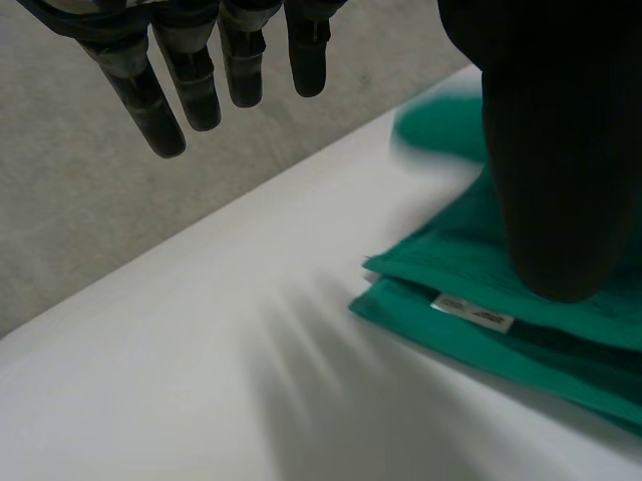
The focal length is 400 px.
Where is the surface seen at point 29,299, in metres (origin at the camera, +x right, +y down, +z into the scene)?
(-0.469, 0.089, 0.626)

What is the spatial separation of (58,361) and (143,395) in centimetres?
20.5

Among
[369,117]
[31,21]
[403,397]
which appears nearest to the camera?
[403,397]

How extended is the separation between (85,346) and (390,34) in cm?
69.5

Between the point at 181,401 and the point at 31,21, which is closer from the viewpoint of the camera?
the point at 181,401

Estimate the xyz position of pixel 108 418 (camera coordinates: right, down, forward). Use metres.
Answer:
(-0.169, 0.139, 0.310)

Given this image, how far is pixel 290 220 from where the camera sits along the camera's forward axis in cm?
49.1

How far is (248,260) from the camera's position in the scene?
44.9 cm

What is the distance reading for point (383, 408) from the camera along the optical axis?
210 millimetres

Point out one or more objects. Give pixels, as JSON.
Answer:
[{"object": "small white label", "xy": [476, 314]}]

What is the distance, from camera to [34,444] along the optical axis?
32.7 cm

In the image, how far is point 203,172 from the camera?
0.668m

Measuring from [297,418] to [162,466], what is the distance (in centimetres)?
9.4

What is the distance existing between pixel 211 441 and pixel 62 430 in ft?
0.571

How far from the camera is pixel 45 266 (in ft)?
2.038

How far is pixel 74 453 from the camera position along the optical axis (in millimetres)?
293

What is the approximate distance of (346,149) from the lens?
25.80 inches

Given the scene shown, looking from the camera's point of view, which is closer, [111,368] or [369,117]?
[111,368]
